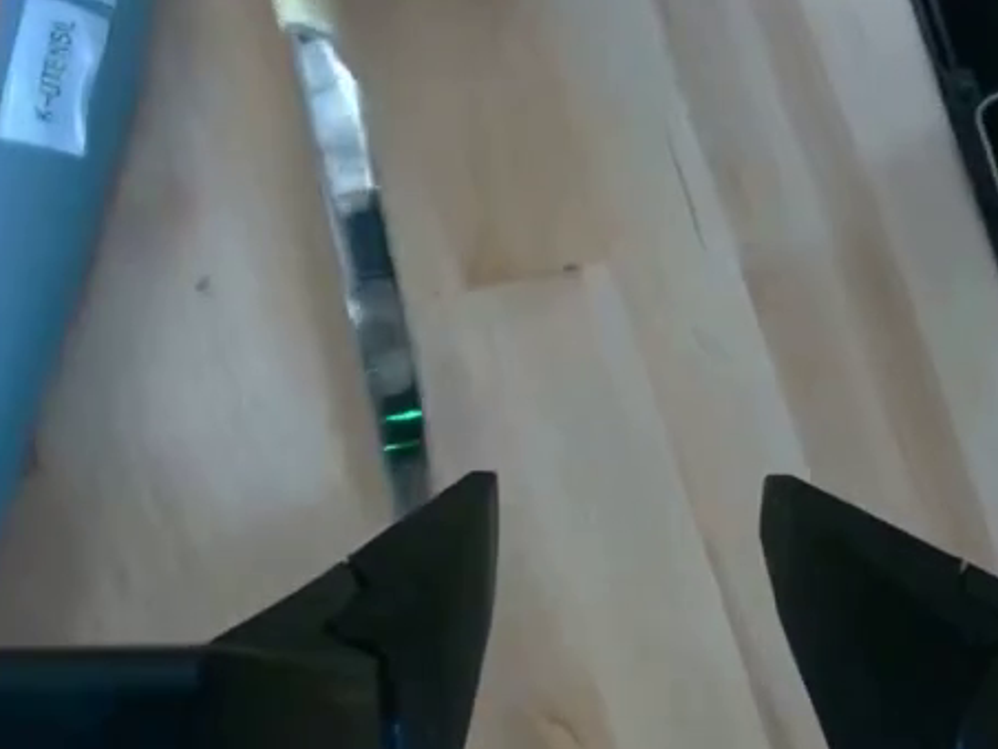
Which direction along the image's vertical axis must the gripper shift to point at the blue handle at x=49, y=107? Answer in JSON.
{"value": "up"}

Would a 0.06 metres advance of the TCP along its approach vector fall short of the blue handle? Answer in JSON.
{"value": false}

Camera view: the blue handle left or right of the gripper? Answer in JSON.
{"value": "left"}

